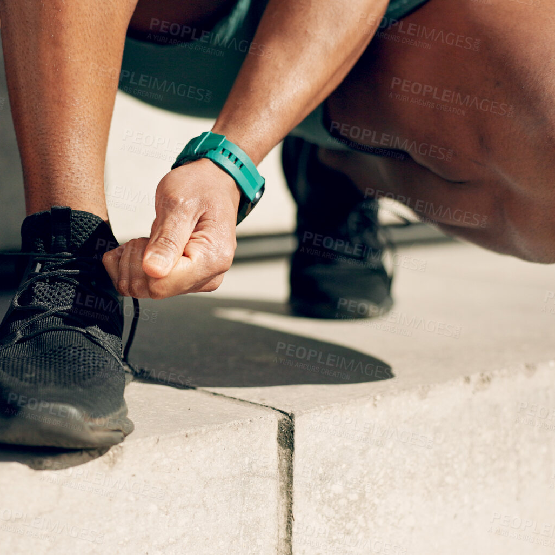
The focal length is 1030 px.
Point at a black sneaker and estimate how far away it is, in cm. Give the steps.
Pixel: (54, 346)
Edges: (35, 445), (80, 211)
Apparent size = √((80 − 35)² + (445 − 211)²) = 238 px
Physical size ≈ 15.6 cm
Distance = focal length × physical size / apparent size = 1030 × 15.6 / 238 = 67.5 cm
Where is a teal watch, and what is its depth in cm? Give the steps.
Pixel: (229, 165)
Edges: (194, 138), (261, 197)
Apparent size = √((261 − 194)² + (197 − 138)²) = 89 px
Physical size ≈ 6.0 cm
Distance = focal length × physical size / apparent size = 1030 × 6.0 / 89 = 69.4 cm
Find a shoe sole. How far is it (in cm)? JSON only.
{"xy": [45, 426], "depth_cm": 60.8}
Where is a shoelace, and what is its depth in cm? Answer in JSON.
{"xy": [61, 312], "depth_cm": 70.5}
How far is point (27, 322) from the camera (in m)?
0.70
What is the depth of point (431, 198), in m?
0.91
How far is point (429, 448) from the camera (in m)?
0.78
